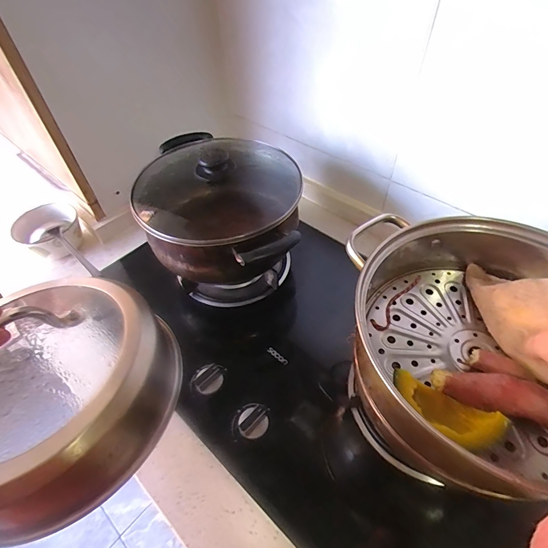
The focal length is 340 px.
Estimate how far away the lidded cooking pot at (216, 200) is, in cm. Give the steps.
Edge pixels: (130, 208), (298, 208)
True span ≈ 26.0 cm
Span in pixels = 298 − 130 = 168 px
Depth = focal length × true span / span in pixels = 340 × 26.0 / 168 = 52.6 cm
